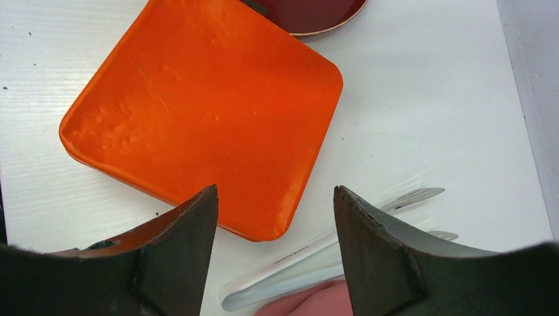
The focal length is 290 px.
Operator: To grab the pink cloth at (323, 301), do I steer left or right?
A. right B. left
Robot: A
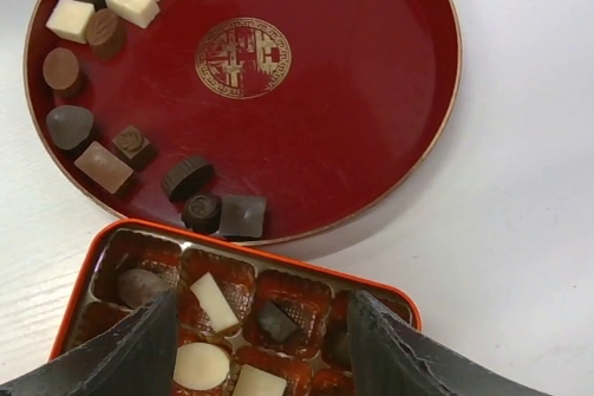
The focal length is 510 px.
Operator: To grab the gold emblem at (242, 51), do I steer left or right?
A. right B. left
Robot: B
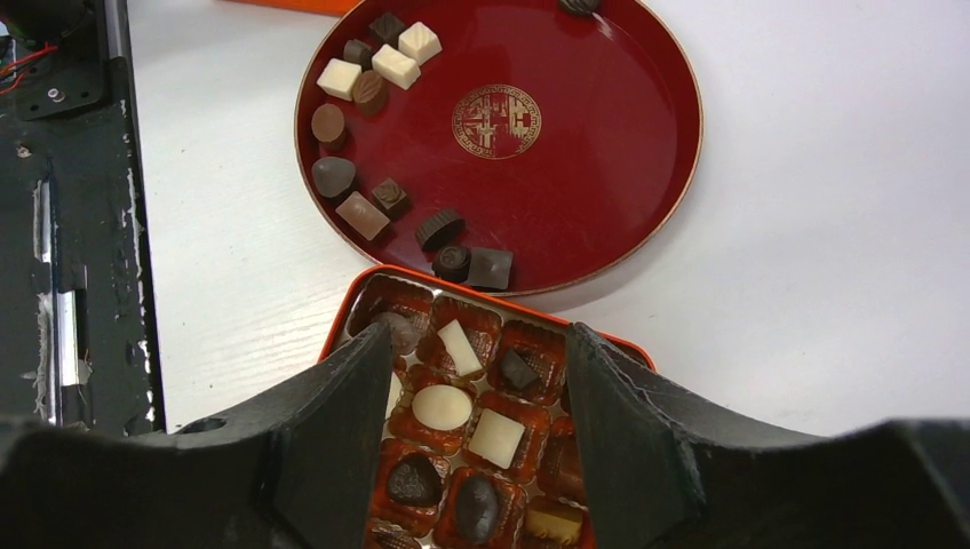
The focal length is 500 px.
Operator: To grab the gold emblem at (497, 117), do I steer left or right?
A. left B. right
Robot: B
